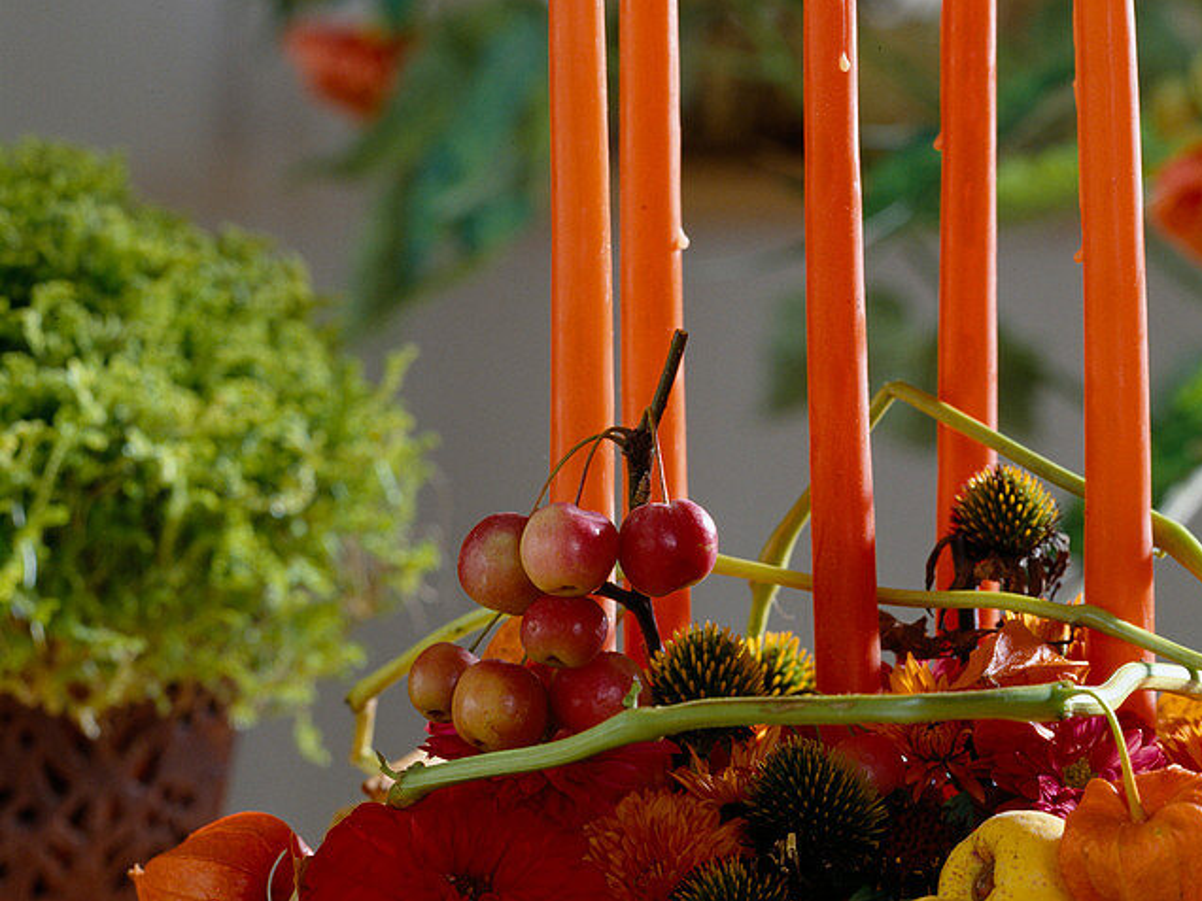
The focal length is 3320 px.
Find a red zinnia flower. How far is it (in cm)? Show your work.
Position in the image: (456, 881)
Endpoints: (303, 877), (605, 884)
Span in pixels = √((605 − 303)² + (884 − 877)²) = 302 px
Actual span ≈ 7.0 cm
Depth = focal length × actual span / span in pixels = 3320 × 7.0 / 302 = 77.0 cm
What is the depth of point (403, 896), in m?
0.77
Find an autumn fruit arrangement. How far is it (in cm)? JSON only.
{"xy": [824, 828], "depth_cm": 76.6}
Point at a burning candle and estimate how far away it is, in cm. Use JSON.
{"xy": [836, 167], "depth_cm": 81.0}
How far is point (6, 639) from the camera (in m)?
1.19
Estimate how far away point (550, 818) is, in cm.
78.2
